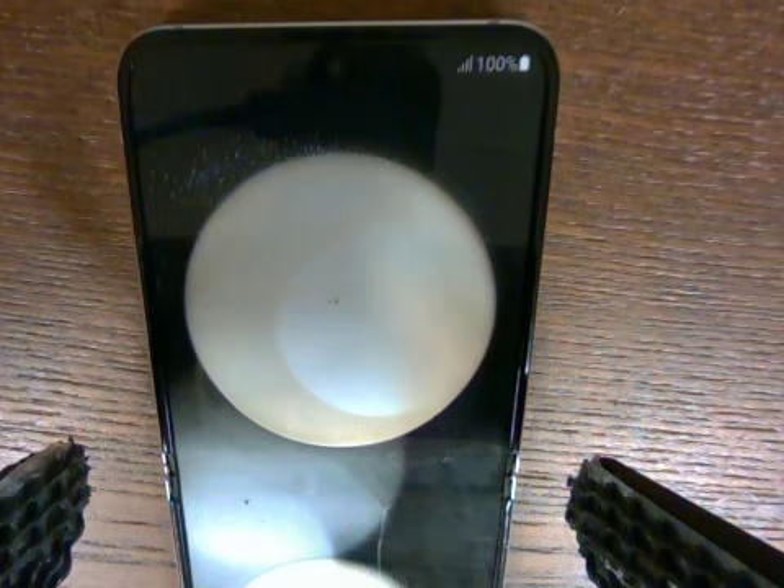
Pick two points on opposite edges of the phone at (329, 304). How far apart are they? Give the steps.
Real span ≈ 7.2 cm
Edge pixels: (144, 304), (534, 304)
Span in pixels = 534 − 144 = 390 px
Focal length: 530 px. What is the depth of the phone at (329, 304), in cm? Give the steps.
Depth = focal length × real span / span in pixels = 530 × 7.2 / 390 = 9.8 cm
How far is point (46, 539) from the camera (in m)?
0.08
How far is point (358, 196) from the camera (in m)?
0.09
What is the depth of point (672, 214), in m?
0.10
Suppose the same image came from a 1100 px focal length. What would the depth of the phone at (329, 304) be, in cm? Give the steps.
Depth = focal length × real span / span in pixels = 1100 × 7.2 / 390 = 20.3 cm
